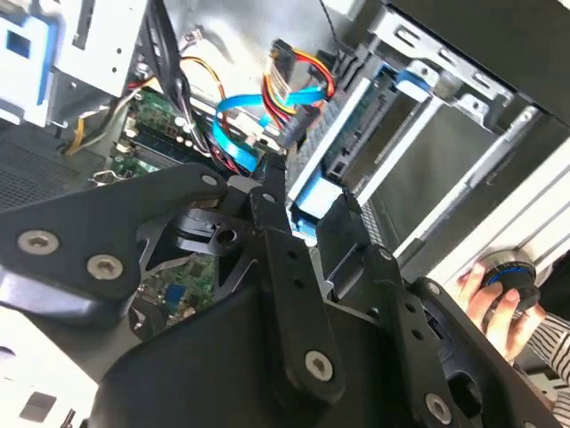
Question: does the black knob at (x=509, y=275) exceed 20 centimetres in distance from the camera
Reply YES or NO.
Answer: YES

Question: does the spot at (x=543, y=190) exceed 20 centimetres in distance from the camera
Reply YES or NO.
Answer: YES

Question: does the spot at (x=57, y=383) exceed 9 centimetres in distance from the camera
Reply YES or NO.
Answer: NO

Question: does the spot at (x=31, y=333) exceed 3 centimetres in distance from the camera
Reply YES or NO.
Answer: YES

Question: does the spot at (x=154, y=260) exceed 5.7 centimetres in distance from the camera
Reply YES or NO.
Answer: YES

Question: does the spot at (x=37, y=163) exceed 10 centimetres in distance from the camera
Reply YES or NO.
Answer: YES

